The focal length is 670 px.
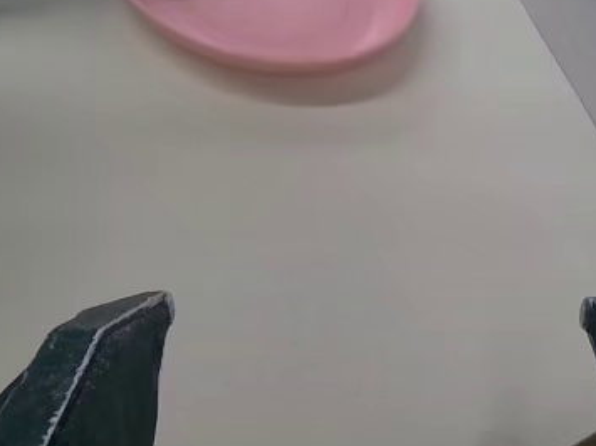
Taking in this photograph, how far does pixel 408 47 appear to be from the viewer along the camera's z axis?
17.44 inches

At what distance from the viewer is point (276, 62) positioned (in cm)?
38.3

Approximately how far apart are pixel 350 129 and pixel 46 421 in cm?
33.4

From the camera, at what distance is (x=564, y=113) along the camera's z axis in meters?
0.439

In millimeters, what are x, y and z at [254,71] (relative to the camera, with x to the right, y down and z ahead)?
(-26, -89, 393)

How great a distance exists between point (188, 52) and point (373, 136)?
0.388 ft

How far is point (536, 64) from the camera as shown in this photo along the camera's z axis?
18.28 inches

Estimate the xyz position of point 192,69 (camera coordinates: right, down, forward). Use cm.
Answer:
(-6.1, -8.8, 38.5)

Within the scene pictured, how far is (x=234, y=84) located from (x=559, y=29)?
0.269m

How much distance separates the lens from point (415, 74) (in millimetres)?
428

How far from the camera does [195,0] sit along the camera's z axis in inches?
16.31

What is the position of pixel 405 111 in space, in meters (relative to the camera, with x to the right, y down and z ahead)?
(0.065, -0.068, 0.405)

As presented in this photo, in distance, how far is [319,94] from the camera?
396 millimetres

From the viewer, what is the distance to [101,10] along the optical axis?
39.5 centimetres

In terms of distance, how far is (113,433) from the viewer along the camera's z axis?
7.4cm

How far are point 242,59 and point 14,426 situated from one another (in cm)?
33.6
